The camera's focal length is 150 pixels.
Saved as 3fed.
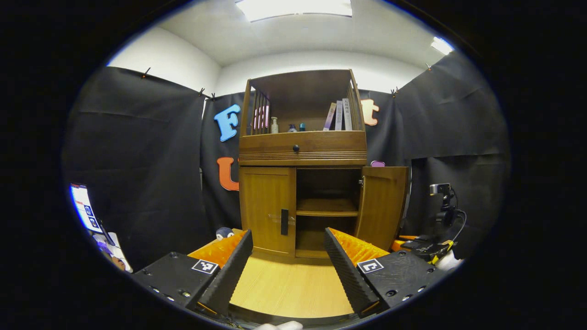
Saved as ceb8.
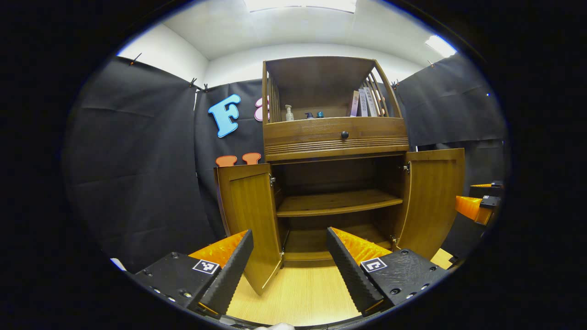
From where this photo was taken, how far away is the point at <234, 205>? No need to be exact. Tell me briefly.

28 centimetres or so.

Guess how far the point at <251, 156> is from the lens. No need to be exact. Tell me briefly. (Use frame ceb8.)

Maybe 89 centimetres.

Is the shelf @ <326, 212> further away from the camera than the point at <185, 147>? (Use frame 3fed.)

No

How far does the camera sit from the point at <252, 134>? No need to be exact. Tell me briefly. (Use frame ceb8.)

Its depth is about 90 centimetres.

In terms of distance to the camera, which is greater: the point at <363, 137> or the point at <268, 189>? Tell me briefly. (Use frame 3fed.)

It's the point at <268, 189>.

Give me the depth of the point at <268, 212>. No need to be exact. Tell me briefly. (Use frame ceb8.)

The depth is 46 centimetres.

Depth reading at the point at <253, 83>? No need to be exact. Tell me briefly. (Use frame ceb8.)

Depth: 90 centimetres.

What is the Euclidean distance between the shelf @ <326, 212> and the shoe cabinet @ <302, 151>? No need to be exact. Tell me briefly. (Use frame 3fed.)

Somewhere around 29 centimetres.

